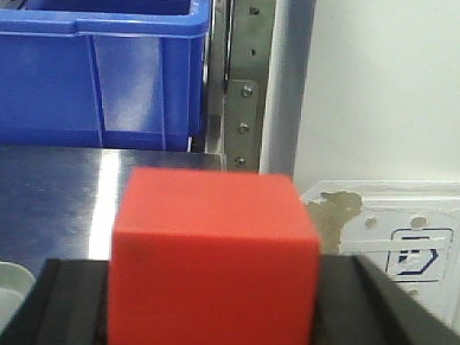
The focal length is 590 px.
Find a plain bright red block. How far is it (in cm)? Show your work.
Location: (213, 261)
Edges: (110, 287), (313, 298)
Size in pixels = √((313 - 110)² + (298 - 287)²) = 203 px
True size ≈ 3.2 cm
Distance = focal length × true size / size in pixels = 590 × 3.2 / 203 = 9.3 cm
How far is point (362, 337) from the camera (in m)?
0.094
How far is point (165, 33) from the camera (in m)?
0.498
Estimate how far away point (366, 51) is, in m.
0.736
